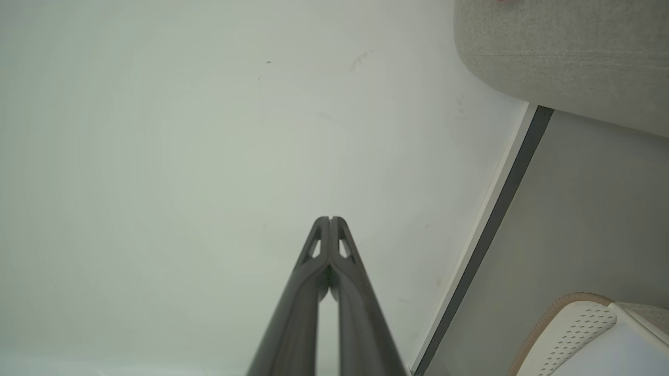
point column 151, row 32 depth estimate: 0.43m
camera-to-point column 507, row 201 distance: 0.62m
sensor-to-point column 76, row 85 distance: 0.45m
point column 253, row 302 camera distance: 0.76m
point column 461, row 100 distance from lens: 0.51m
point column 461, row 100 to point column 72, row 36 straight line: 0.74m
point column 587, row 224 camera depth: 0.44m
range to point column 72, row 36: 0.42m
